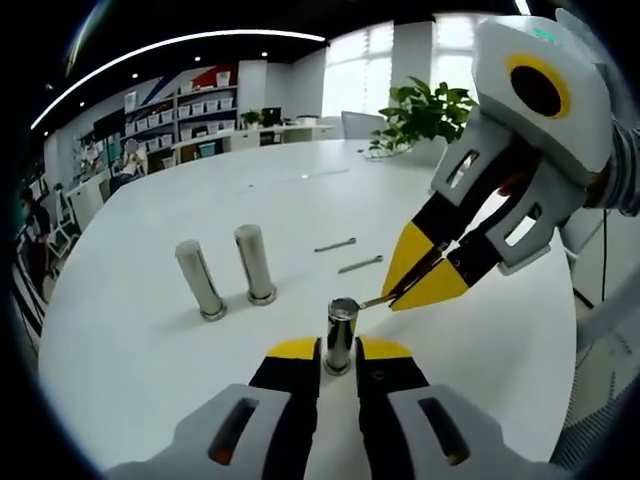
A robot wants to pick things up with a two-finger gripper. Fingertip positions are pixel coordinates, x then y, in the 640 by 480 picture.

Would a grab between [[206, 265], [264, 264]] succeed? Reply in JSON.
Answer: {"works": false, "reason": "blocked"}

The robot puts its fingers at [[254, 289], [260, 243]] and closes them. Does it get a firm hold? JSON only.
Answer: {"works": true}

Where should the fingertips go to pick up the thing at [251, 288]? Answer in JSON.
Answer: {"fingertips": [[222, 262], [290, 266]]}

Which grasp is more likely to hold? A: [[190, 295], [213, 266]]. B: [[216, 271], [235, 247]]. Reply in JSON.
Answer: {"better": "A", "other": "finger_hits_object"}

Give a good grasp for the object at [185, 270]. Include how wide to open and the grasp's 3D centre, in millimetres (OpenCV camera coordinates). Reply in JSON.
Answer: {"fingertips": [[190, 298], [208, 263]], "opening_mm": 38, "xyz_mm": [-100, 26, 134]}

